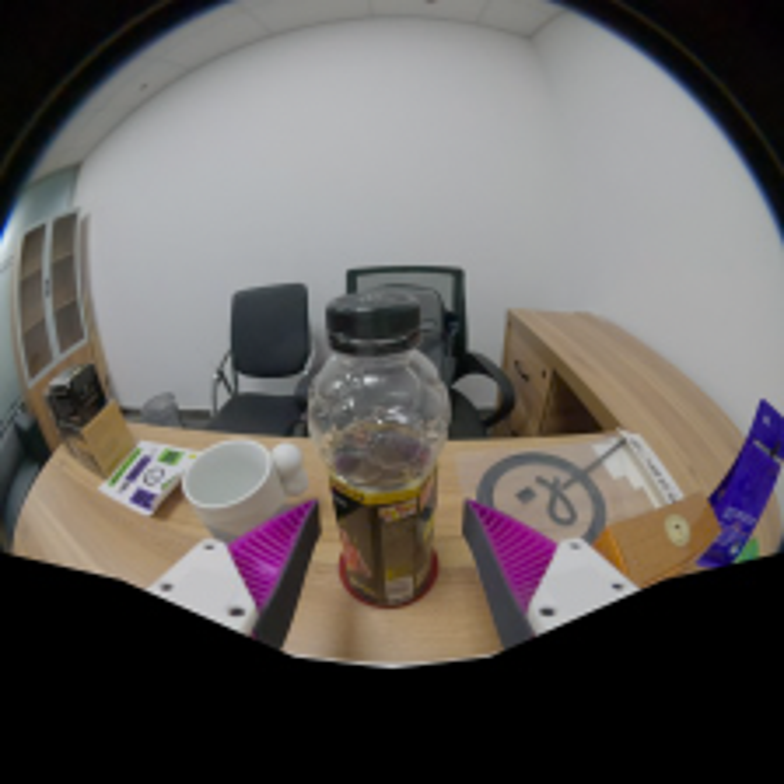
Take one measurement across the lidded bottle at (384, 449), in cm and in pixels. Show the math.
Physical span: about 5.6 cm
Opposite edges: (320, 449), (439, 449)
Span in the image = 439 - 320 = 119 px
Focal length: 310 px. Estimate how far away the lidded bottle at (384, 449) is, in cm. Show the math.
Depth = focal length * physical span / span in the image = 310 * 5.6 / 119 = 14.6 cm
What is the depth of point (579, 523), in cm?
25.8
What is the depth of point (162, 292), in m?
1.37
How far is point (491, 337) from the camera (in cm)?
147.8
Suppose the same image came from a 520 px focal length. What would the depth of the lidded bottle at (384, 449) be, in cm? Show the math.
Depth = focal length * physical span / span in the image = 520 * 5.6 / 119 = 24.5 cm
